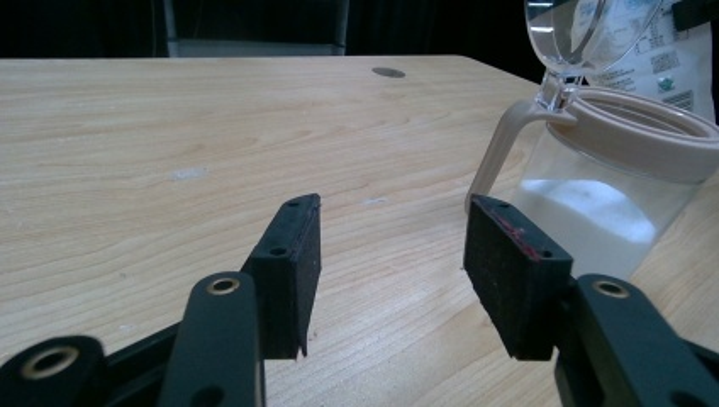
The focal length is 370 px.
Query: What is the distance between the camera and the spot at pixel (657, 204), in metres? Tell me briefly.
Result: Roughly 0.176m from the viewpoint.
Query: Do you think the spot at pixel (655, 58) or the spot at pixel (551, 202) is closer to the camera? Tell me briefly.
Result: It's the spot at pixel (551, 202).
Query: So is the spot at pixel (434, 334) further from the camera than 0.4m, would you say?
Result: no
